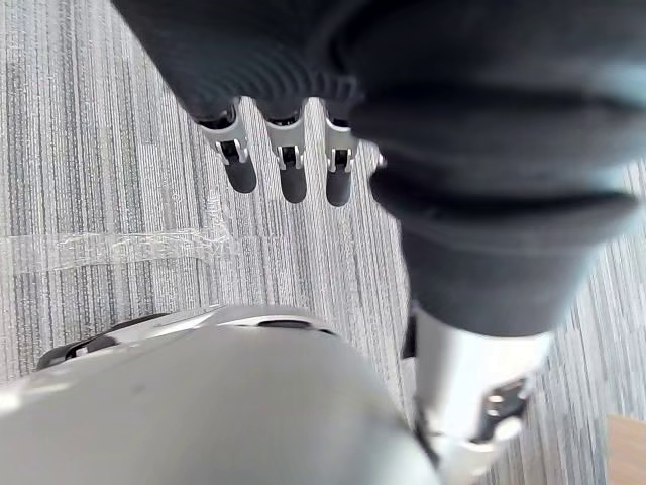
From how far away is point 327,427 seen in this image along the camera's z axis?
11.8 centimetres

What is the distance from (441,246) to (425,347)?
0.030m

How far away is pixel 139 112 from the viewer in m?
0.538

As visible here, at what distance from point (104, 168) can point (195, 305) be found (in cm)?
27.2

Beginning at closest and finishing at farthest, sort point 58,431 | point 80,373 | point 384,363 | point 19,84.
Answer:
point 58,431 → point 80,373 → point 19,84 → point 384,363

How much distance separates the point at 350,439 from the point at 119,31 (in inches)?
28.60

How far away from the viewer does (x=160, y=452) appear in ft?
0.342

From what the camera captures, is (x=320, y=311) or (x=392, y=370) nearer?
(x=320, y=311)

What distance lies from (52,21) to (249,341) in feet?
2.191

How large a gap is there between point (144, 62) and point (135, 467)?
65.8 cm

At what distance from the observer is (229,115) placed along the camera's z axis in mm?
107

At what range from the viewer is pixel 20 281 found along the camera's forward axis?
44.8cm

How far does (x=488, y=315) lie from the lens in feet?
0.172

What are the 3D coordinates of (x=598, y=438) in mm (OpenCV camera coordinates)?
(907, 637, 1033)

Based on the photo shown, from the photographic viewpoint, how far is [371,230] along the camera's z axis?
74.9 centimetres

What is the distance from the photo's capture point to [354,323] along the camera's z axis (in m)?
0.699

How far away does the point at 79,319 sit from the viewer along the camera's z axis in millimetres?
476

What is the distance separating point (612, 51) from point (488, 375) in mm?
56

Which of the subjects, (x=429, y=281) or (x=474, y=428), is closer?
(x=429, y=281)

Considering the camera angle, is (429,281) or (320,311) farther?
(320,311)

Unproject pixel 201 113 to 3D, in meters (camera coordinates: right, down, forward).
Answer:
(-0.040, -0.042, 0.095)

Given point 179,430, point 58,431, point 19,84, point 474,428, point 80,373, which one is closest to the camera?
point 474,428

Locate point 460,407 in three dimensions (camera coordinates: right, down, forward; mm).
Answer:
(31, 37, 73)
